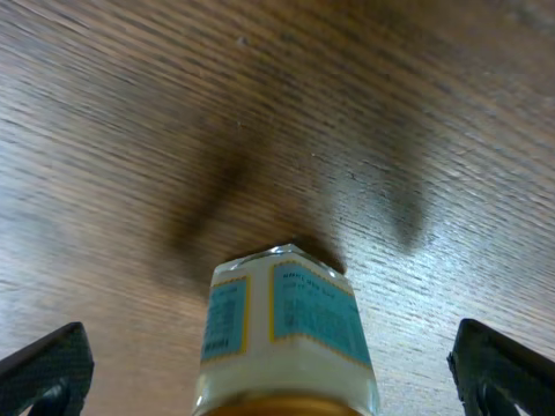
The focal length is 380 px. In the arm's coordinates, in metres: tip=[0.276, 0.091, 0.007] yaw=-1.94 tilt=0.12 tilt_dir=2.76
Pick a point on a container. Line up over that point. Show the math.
Container: pixel (286, 365)
Spot straight below the gripper: (273, 286)
Offset right in the image ≈ 0.003 m
Offset up in the image ≈ 0.015 m (as if seen from straight overhead; perspective puts the point's pixel below the landing spot)
Image right, in the arm's axes = (cos(yaw), sin(yaw)) = (cos(-1.94), sin(-1.94)) = (-0.361, -0.933)
Image up, in the arm's axes = (-sin(yaw), cos(yaw)) = (0.933, -0.361)
Move = offset right × image right + offset up × image up = 0.003 × (-0.361, -0.933) + 0.015 × (0.933, -0.361) = (0.013, -0.008) m
Goal = tip + move = (0.276, 0.091) + (0.013, -0.008) = (0.289, 0.083) m
Distance to move = √(0.013² + (-0.008)²) = 0.015 m
Already lined up (within 0.02 m)? 0.015 < 0.02, so yes
